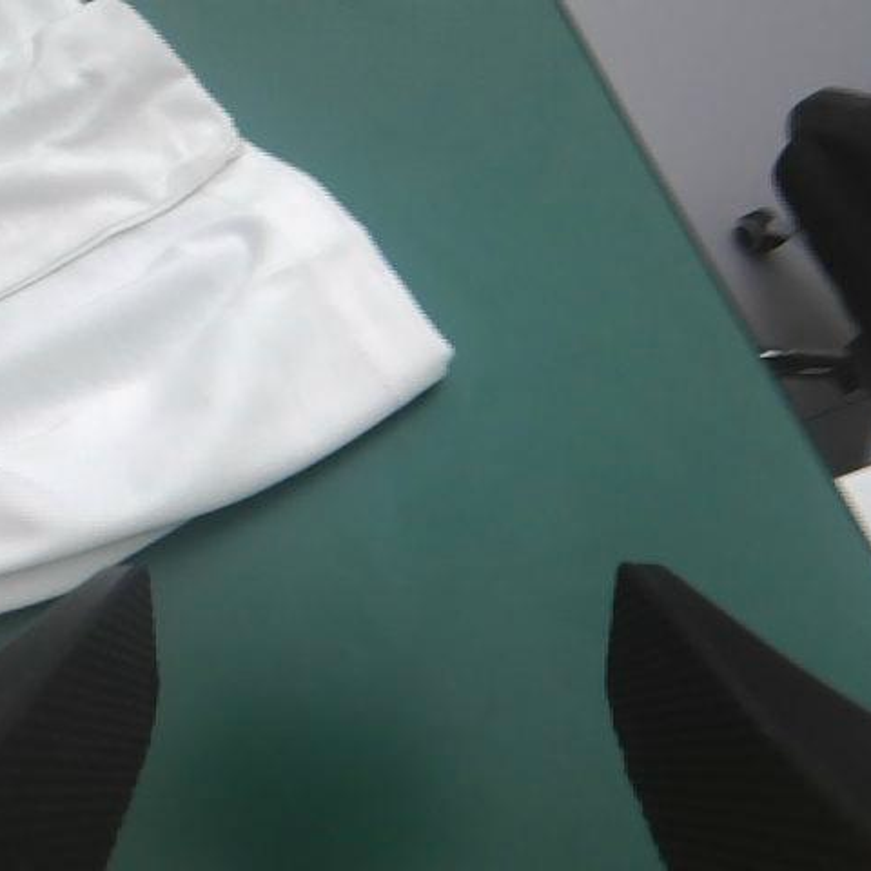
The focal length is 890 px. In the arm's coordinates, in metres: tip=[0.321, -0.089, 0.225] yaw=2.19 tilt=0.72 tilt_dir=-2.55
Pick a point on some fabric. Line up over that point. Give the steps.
Fabric: at (120, 322)
Where the gripper would land: (350, 684)
Gap right in the picture ≈ -0.075 m
Gap up in the picture ≈ 0.104 m
Picture right, in the arm's axes = (cos(yaw), sin(yaw)) = (cos(2.19), sin(2.19)) = (-0.580, 0.814)
Picture up, in the arm's axes = (-sin(yaw), cos(yaw)) = (-0.814, -0.580)
Move = gap right × picture right + gap up × picture up = -0.075 × (-0.580, 0.814) + 0.104 × (-0.814, -0.580) = (-0.041, -0.121) m
Target = tip + move = (0.321, -0.089) + (-0.041, -0.121) = (0.280, -0.210) m
Distance to move = √((-0.041)² + (-0.121)²) = 0.128 m
Lined up before moving (within 0.02 m)? 0.128 ≥ 0.02, so no
